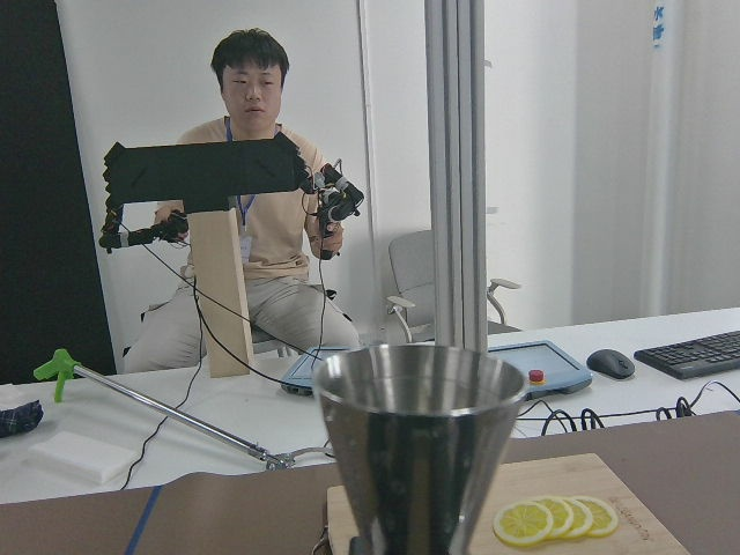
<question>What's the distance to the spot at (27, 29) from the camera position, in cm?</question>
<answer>~214.8 cm</answer>
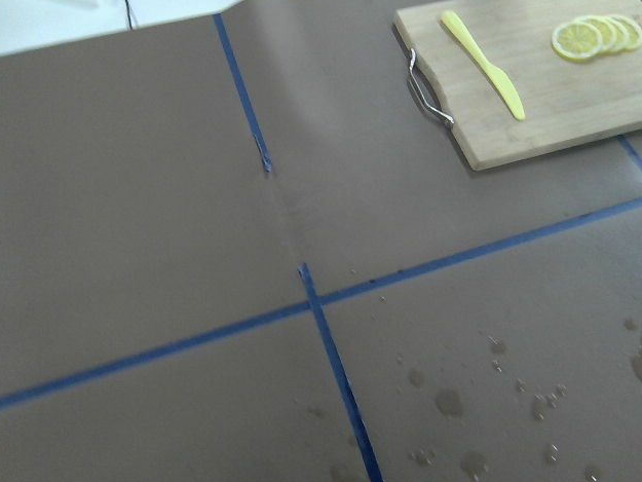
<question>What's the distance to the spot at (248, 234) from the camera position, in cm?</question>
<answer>~48.4 cm</answer>
